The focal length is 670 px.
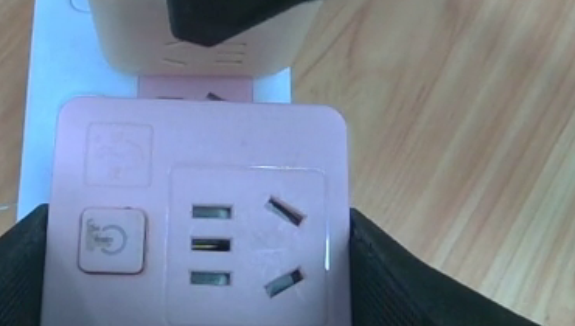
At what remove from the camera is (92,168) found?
0.417ft

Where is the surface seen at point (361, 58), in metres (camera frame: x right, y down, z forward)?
(0.025, -0.038, 0.243)

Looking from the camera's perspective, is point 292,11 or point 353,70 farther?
point 353,70

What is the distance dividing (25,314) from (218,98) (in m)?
0.085

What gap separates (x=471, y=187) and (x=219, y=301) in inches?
5.42

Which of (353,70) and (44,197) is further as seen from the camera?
(353,70)

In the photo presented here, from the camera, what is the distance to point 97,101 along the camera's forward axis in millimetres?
130

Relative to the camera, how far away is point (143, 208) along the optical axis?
127 millimetres

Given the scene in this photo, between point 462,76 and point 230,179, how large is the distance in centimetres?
14.3

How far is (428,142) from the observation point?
0.788ft

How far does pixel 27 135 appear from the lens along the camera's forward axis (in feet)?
0.612

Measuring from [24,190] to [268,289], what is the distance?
0.092m

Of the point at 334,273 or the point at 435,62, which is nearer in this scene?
the point at 334,273

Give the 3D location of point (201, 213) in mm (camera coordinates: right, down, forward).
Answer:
(-17, 10, 128)

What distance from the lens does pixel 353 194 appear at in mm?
231

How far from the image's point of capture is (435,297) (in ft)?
0.320

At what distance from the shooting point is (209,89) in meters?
0.177
